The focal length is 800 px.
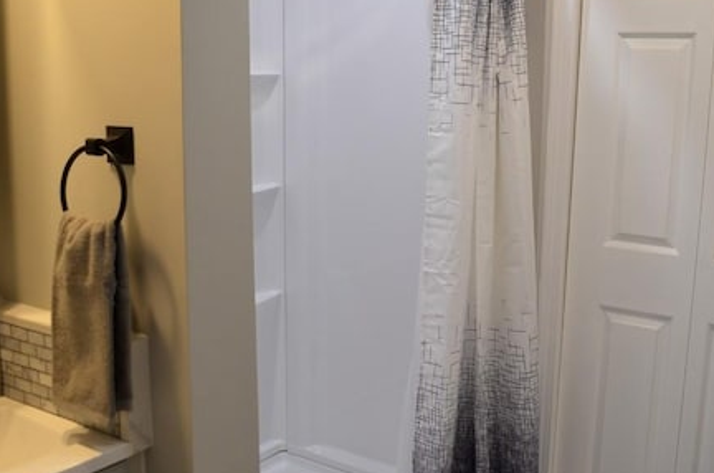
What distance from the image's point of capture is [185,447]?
1476mm

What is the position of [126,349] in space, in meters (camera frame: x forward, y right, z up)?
(1.44, -0.40, -0.20)

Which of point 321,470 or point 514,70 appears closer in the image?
point 514,70

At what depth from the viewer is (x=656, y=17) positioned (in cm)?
223

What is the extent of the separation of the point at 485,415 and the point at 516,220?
1.88 ft

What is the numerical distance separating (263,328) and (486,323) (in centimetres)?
104

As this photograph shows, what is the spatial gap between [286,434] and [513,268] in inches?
52.3

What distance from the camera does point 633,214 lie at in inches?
92.5

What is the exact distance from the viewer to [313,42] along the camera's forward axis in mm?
2910

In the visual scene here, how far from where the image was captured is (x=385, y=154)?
282 cm

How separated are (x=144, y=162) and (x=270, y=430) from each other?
6.32 feet

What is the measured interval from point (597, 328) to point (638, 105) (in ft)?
2.26

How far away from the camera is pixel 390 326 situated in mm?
2898

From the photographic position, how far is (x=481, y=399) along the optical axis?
2.32m

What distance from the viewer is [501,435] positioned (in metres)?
2.41

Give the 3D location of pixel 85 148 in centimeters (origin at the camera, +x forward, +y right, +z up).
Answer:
(146, -48, 16)

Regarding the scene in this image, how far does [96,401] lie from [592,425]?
1640 millimetres

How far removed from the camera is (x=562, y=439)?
2571 mm

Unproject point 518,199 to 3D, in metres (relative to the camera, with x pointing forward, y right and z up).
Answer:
(2.28, 0.46, 0.11)

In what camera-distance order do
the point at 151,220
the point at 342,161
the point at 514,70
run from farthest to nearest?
the point at 342,161 → the point at 514,70 → the point at 151,220

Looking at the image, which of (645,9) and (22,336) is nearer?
(22,336)

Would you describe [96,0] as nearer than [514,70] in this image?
Yes

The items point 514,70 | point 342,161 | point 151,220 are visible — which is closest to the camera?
point 151,220
